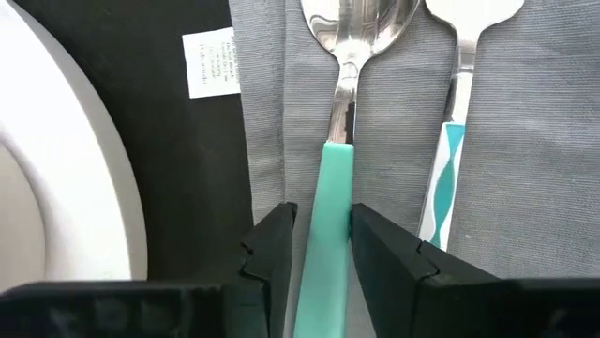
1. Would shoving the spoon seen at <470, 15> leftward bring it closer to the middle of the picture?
Yes.
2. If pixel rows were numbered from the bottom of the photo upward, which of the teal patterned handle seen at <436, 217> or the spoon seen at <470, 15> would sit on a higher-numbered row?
The spoon.
